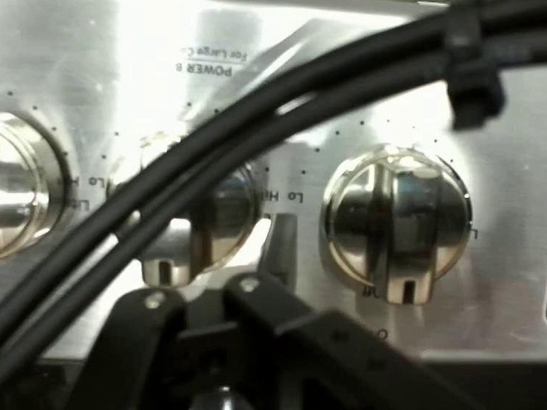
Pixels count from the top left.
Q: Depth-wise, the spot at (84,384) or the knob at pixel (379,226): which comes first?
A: spot at (84,384)
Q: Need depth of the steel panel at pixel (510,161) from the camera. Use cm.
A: 18.4
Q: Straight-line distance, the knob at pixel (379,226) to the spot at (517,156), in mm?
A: 61
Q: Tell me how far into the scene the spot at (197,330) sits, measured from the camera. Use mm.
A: 113
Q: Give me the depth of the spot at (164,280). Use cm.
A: 16.7
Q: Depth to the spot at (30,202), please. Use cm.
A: 18.7
